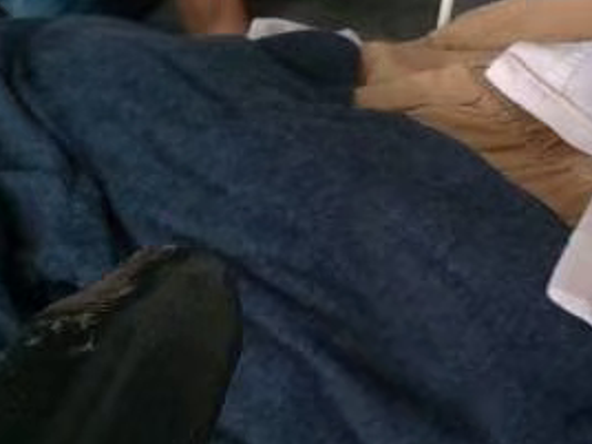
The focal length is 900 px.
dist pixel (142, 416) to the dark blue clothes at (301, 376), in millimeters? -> ~104 millimeters.
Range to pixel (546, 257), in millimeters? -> ~192 millimeters.
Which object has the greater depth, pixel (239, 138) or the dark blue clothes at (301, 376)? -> Pixel (239, 138).
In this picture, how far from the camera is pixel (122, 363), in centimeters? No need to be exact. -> ~8 centimeters.
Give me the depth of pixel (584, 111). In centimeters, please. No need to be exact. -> ~25 centimeters.
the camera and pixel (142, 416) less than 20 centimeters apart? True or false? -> True.
